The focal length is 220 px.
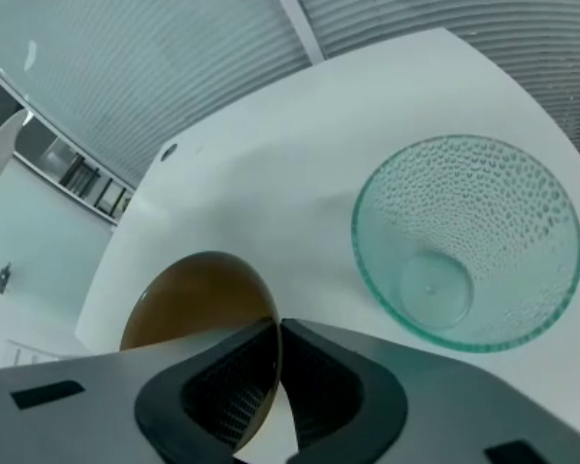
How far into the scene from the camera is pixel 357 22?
13.63 inches

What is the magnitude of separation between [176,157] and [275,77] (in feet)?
1.10

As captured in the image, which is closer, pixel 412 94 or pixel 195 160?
pixel 412 94

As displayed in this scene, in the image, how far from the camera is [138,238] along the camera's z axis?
37.7 cm

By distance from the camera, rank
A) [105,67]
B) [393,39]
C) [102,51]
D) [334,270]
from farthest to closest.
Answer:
[105,67] > [102,51] > [393,39] > [334,270]

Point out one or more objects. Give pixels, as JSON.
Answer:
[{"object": "brown bowl", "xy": [189, 300]}, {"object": "glass bowl", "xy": [468, 242]}]

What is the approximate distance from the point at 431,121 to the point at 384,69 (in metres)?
0.15

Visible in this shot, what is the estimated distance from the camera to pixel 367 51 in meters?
0.32

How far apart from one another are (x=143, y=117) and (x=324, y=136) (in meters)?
0.73

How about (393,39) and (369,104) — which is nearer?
(369,104)

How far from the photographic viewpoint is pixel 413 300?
0.14 meters

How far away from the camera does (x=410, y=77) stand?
23.8 centimetres

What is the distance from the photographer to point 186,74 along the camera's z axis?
488 mm

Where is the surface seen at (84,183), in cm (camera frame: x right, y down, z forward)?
(-191.0, -41.0, 151.0)

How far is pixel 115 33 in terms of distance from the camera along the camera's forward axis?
0.35 m

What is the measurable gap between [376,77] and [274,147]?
19.3 centimetres

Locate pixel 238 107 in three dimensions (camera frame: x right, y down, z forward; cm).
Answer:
(-11.9, -28.9, 45.0)

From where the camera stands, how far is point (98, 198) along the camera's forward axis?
1.61 meters
